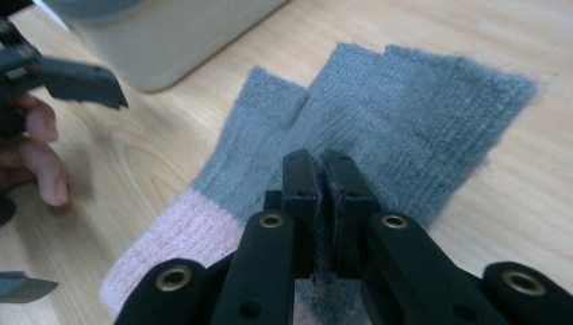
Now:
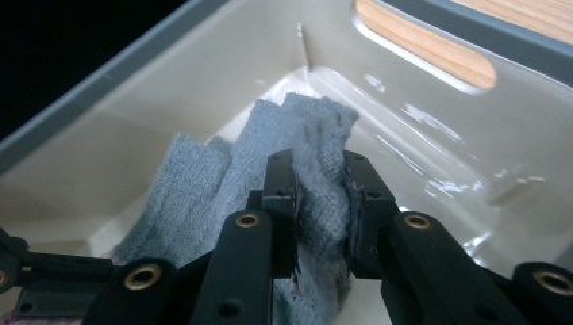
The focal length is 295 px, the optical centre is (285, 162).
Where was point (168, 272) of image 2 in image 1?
on the gripper
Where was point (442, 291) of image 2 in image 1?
on the gripper
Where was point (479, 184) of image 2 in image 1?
out of view
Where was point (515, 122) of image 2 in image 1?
out of view
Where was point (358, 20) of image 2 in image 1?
out of view
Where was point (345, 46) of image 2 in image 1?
out of view
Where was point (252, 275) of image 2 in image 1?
on the gripper
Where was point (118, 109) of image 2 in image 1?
out of view
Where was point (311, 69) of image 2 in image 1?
out of view
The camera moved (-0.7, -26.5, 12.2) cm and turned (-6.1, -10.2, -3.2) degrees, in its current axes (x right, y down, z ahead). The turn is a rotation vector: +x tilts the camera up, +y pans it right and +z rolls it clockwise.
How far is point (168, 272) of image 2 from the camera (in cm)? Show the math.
In image 1: it moves with the camera, so can't triangulate
Estimated depth ≈ 5.7 cm
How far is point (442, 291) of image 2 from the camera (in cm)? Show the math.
In image 1: it moves with the camera, so can't triangulate
Estimated depth ≈ 5.0 cm
